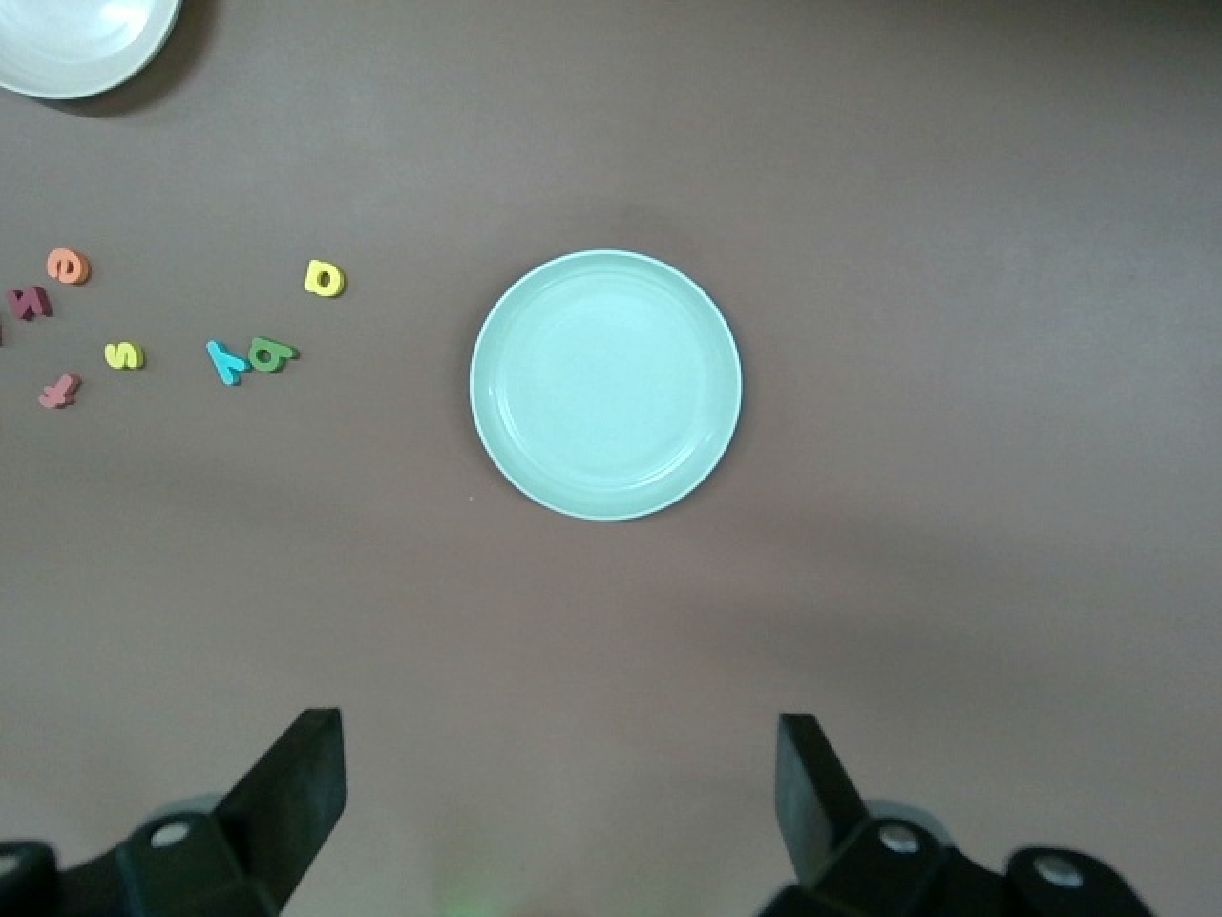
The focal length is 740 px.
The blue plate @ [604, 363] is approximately 19.9cm in width.
